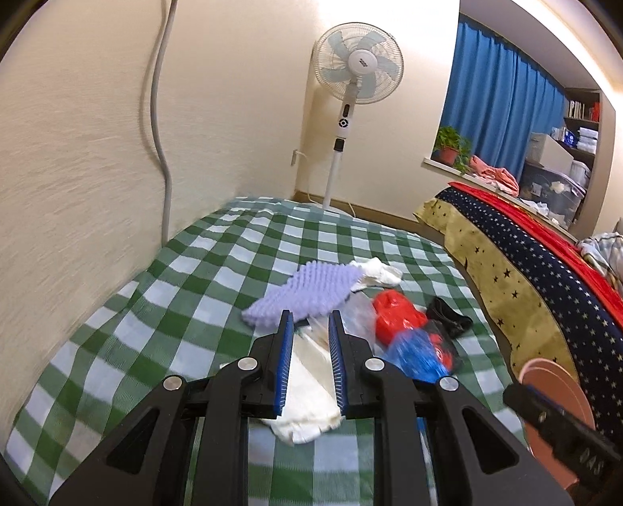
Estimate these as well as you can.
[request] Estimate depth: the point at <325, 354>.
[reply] It's about 0.196m away.
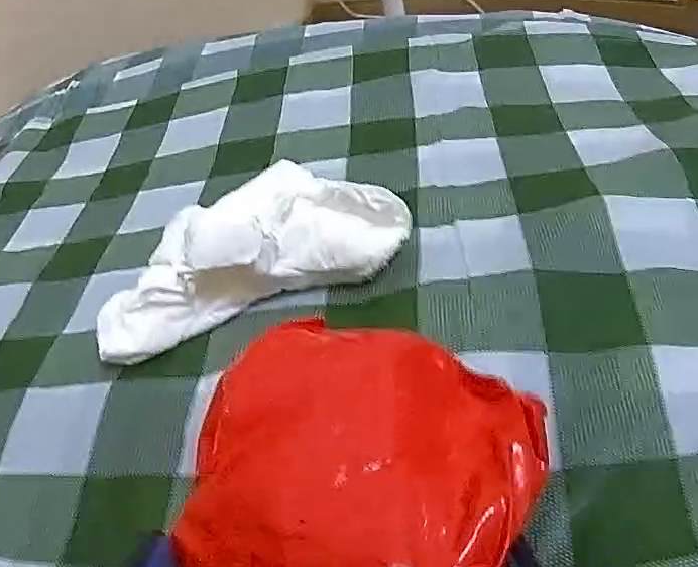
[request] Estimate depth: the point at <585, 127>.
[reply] It's about 0.228m away.
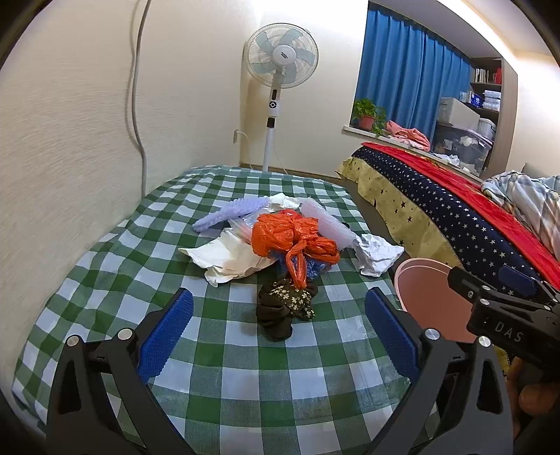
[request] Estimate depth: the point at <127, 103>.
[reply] It's about 0.255m away.
